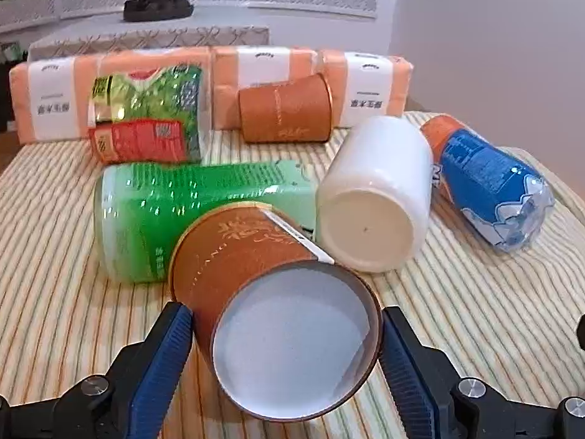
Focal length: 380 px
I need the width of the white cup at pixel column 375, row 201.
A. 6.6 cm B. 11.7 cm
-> A
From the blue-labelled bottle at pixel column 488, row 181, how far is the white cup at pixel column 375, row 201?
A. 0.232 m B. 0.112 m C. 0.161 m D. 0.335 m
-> B
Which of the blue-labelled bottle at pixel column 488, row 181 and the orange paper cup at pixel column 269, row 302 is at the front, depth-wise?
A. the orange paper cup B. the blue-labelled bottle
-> A
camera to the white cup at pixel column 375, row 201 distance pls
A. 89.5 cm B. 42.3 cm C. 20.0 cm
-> C
